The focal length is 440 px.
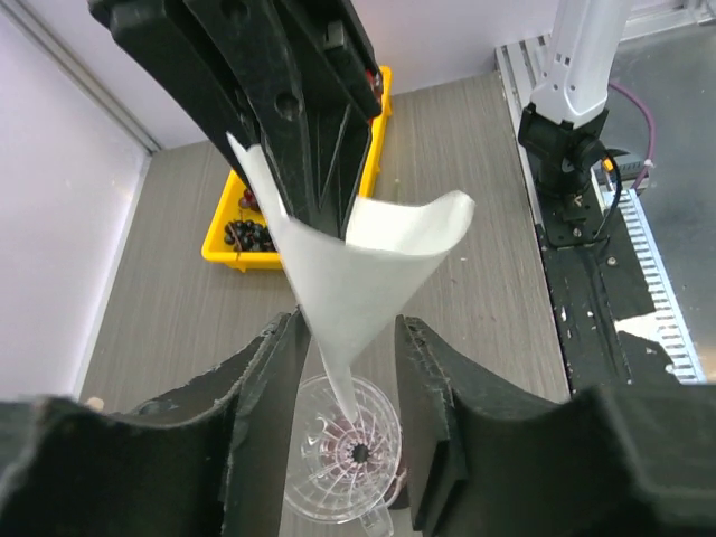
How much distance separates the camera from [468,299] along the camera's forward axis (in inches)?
22.30

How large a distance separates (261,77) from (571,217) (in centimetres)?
52.2

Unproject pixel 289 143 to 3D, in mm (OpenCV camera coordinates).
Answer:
(-25, -45, 156)

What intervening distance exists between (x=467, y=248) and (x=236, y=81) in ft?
1.608

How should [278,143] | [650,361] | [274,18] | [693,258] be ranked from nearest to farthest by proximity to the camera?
[274,18] < [278,143] < [650,361] < [693,258]

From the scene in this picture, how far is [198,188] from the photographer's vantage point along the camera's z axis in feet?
2.709

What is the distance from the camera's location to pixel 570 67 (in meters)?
0.418

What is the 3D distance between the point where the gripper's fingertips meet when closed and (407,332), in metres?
0.032

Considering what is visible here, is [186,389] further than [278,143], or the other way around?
[278,143]

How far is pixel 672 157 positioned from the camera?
0.573 meters

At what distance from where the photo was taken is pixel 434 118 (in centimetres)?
73.2

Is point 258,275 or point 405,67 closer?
point 258,275

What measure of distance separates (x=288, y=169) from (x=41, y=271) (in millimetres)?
707

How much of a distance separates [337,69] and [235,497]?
0.509 ft

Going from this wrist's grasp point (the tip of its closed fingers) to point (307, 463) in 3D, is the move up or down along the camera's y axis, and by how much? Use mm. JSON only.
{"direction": "down", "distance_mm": 140}

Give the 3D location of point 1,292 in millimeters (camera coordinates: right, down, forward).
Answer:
(-512, 31, 622)

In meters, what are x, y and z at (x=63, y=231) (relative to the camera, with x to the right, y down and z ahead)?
(-0.497, -0.067, 0.730)

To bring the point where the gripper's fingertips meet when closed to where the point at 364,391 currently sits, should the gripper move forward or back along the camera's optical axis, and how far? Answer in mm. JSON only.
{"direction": "forward", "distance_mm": 210}

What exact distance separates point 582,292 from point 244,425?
0.539 meters

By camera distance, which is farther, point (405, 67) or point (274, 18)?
point (405, 67)

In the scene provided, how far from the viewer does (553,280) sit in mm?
545

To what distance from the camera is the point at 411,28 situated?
2.369 ft

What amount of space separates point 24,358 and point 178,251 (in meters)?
0.272

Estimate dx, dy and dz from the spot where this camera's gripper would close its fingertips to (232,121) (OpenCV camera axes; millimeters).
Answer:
(-42, -71, 6)

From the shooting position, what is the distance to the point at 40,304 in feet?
2.215

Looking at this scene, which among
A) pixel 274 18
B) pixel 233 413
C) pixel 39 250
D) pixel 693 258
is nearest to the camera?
pixel 233 413

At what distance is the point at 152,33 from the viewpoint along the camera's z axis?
131 mm
